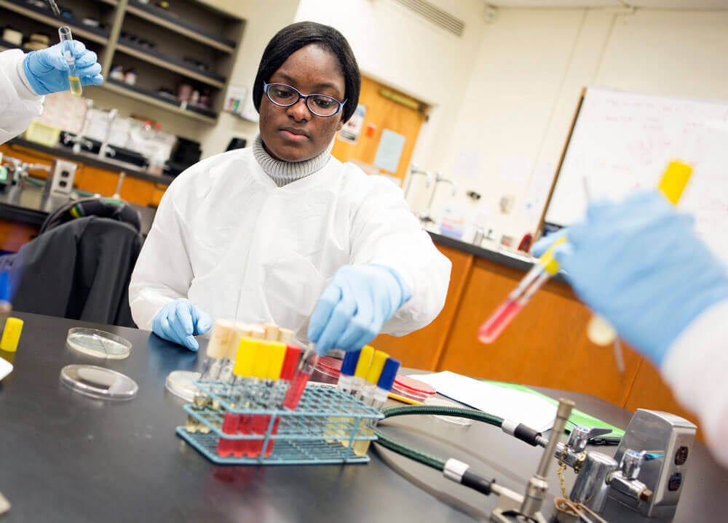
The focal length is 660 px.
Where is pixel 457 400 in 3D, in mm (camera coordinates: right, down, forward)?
(204, 303, 1441)

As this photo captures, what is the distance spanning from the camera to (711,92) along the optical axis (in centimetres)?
454

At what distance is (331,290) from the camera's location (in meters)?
0.99

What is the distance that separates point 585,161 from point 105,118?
12.6 ft

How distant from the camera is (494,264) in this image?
3.41m

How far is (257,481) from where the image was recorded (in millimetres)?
771

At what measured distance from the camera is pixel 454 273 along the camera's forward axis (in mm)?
3568

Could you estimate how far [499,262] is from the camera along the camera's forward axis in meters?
3.38

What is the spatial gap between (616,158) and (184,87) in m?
3.60

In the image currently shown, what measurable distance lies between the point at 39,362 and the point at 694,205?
4.33 meters

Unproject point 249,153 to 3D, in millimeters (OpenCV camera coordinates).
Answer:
(-302, -286, 1743)

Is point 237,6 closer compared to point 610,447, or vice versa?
point 610,447

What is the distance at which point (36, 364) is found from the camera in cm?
91

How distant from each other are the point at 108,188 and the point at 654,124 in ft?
12.8

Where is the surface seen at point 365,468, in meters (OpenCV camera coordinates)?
(0.00, 0.28, 0.91)

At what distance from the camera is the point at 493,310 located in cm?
336

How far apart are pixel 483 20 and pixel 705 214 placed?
110 inches

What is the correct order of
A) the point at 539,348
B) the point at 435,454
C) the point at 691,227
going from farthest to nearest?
the point at 539,348 > the point at 435,454 > the point at 691,227

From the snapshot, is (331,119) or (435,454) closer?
(435,454)

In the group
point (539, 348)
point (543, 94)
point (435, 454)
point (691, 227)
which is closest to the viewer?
point (691, 227)

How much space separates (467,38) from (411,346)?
353cm

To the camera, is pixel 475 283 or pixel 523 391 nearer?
pixel 523 391

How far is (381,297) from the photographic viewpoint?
1.05 metres
